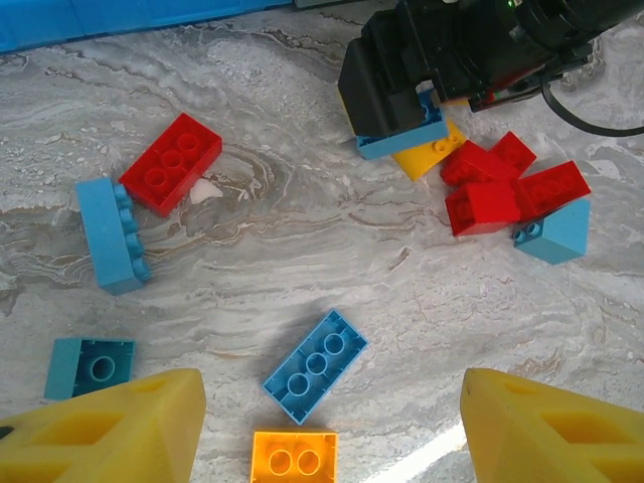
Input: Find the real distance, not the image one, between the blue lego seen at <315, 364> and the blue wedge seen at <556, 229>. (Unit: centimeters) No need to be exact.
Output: About 21 centimeters.
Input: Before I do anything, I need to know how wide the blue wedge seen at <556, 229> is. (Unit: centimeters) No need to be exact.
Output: 5 centimeters
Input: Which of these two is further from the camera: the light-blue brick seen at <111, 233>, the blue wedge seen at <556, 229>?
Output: The blue wedge is the more distant one.
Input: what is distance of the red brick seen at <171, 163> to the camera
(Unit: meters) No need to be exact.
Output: Estimated at 0.26 meters.
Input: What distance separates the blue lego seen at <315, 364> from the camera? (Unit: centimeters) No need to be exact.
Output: Approximately 24 centimeters.
